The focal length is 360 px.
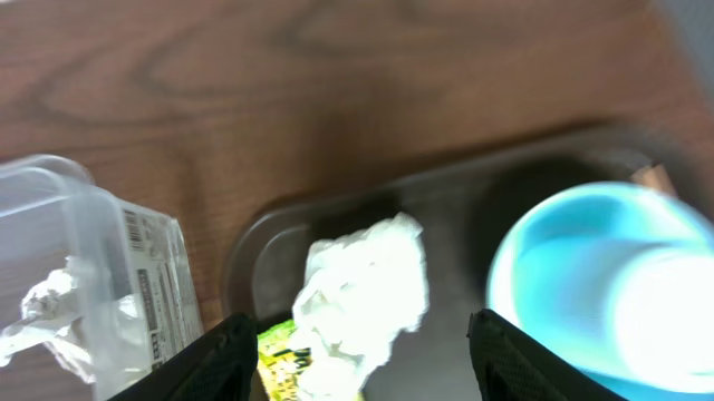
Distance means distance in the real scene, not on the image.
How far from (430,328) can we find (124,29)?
1.036ft

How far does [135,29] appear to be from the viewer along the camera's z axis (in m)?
0.28

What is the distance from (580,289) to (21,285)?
13.22 inches

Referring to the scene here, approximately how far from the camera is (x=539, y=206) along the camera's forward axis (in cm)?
18.8

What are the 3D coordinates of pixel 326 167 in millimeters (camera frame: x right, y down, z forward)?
(-23, -23, 248)

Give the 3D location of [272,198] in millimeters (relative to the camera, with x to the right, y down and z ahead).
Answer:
(-59, -2, 246)

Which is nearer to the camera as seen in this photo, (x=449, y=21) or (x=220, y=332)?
(x=220, y=332)

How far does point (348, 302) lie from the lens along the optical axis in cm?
20.6

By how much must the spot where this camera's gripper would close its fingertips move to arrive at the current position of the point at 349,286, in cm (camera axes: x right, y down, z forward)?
(-0.5, 1.5, 11.2)

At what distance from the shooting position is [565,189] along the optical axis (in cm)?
23.5

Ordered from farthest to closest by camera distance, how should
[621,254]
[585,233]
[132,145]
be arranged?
[132,145] → [585,233] → [621,254]

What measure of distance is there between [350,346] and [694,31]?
1.002 ft

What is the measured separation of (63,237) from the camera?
0.25m

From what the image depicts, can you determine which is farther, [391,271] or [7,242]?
[7,242]

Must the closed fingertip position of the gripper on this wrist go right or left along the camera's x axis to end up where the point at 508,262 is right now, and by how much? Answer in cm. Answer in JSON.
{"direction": "right", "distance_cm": 7.9}

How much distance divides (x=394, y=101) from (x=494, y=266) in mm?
132

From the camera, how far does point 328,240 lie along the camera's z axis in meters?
0.24

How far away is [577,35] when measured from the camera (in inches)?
10.10

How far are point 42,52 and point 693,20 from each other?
0.47 m

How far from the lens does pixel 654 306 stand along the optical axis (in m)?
0.14

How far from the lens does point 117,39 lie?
27.8cm

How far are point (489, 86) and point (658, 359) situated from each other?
0.18m

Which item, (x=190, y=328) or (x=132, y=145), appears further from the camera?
(x=132, y=145)

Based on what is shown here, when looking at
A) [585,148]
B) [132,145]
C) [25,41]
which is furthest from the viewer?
[25,41]

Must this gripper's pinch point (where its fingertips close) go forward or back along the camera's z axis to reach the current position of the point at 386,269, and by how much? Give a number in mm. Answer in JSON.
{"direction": "forward", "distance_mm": 105}

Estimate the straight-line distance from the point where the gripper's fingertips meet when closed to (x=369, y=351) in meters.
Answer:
0.11

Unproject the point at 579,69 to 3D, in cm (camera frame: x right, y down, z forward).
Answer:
(15.4, -9.3, 25.2)
